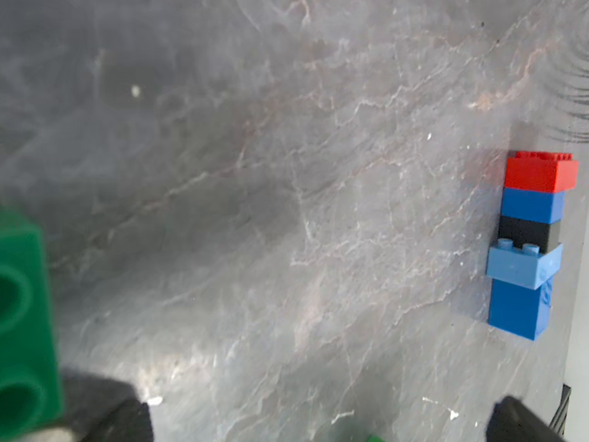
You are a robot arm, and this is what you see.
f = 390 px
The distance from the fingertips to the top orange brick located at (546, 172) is 22.7 cm.
